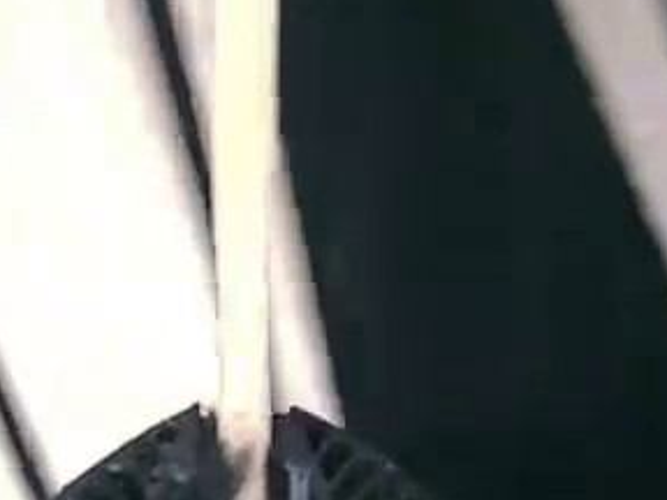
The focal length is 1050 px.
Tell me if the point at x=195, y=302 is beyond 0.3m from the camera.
No
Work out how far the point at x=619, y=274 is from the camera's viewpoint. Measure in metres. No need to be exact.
In this image, the depth of the point at x=619, y=274 is roughly 0.21m.
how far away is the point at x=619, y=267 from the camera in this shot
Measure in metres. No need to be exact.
The depth of the point at x=619, y=267 is 0.21m.
